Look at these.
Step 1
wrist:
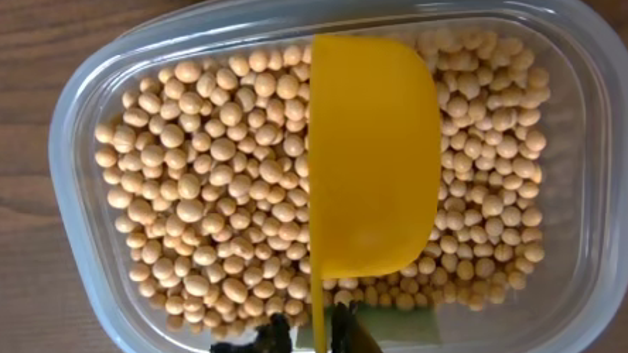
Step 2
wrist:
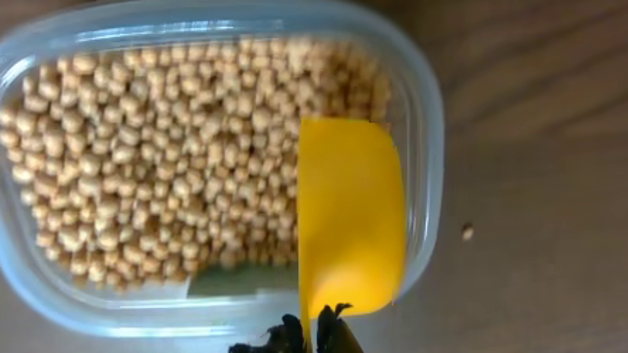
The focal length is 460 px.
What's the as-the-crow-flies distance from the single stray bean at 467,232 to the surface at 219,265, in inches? approximately 5.4 inches
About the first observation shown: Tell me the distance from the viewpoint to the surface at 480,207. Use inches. approximately 6.1 inches
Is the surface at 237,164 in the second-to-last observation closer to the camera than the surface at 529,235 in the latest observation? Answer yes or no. yes
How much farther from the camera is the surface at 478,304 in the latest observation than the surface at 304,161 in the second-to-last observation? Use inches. 4.8 inches
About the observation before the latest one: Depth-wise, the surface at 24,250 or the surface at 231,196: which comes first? the surface at 231,196
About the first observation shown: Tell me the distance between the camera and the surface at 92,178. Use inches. approximately 5.5 inches
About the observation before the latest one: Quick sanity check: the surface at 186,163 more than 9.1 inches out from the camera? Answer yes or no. no
